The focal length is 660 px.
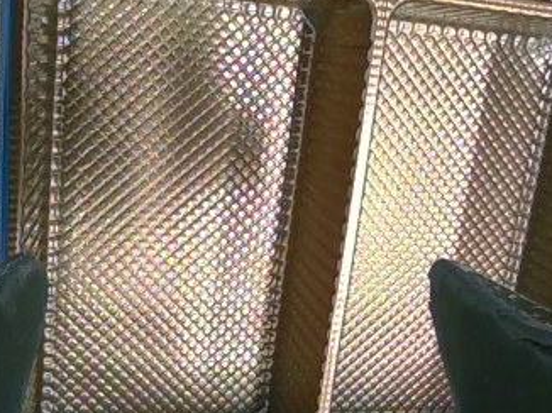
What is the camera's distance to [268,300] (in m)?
0.259

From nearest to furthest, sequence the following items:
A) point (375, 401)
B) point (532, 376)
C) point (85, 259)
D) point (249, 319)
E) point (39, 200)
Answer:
point (532, 376) < point (39, 200) < point (85, 259) < point (249, 319) < point (375, 401)

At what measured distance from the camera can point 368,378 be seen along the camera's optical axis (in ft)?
0.911

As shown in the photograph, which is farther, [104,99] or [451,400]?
[451,400]

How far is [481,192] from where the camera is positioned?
0.268m

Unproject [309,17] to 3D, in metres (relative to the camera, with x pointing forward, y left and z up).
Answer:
(0.230, -0.011, 0.066)

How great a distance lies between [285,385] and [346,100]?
111mm

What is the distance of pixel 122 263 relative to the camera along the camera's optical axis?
0.242m

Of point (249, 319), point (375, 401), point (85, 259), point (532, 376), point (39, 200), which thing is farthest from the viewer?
point (375, 401)

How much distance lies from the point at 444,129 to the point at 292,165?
0.061 metres

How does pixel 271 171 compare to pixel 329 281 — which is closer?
pixel 329 281

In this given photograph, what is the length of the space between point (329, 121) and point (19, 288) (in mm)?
123

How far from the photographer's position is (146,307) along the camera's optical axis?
249mm

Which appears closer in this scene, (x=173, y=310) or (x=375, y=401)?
(x=173, y=310)

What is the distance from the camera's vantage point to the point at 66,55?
0.217 m

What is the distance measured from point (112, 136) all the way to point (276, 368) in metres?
0.110

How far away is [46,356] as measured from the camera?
243 millimetres

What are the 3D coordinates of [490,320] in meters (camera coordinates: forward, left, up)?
(0.117, -0.037, -0.020)

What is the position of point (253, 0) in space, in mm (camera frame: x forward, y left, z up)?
(224, 8, 70)

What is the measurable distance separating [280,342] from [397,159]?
8.4 centimetres

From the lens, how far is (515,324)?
0.354ft

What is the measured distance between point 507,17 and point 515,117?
0.056 m

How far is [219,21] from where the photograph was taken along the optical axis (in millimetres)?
226
